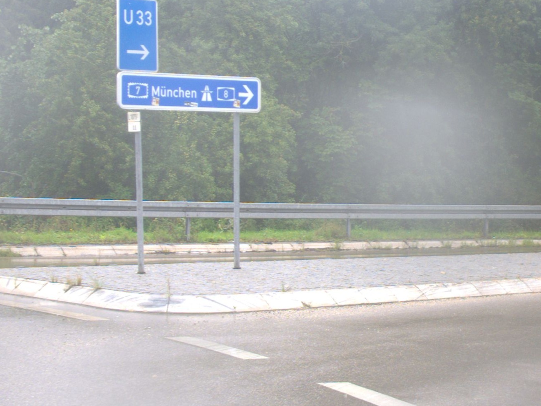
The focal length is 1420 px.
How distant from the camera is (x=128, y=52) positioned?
17.4m

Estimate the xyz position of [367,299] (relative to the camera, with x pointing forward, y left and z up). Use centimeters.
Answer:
(1636, -111, -110)

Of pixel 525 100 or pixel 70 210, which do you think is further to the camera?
pixel 525 100

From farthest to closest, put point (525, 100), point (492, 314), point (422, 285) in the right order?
point (525, 100) > point (422, 285) > point (492, 314)

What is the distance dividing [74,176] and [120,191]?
606 mm

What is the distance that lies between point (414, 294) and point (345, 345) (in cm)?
179

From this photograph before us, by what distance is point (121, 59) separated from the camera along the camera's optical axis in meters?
17.6

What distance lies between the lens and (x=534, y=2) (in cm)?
3617

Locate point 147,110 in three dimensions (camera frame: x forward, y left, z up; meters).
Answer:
(17.59, 1.54, 1.15)

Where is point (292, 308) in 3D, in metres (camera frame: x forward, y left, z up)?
(15.50, -0.24, -1.14)

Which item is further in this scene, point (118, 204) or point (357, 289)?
point (118, 204)

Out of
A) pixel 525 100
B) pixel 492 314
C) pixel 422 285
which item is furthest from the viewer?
pixel 525 100

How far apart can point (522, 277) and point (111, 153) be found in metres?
5.62

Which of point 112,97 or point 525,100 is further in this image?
point 525,100

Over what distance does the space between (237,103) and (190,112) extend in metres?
0.70

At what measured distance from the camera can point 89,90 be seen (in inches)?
694

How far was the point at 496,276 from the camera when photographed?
18.6 m

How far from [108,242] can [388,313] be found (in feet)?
13.0

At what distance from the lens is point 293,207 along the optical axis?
59.1 ft

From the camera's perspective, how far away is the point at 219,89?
59.8 ft

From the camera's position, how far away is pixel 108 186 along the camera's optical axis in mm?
17710

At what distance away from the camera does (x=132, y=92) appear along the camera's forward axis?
17.5 m

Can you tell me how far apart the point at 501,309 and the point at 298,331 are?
119 inches
